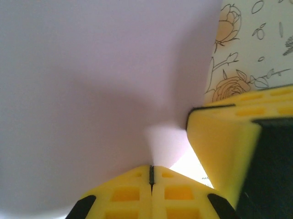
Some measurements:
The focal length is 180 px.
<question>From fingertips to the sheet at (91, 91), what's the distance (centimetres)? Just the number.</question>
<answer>5.3</answer>
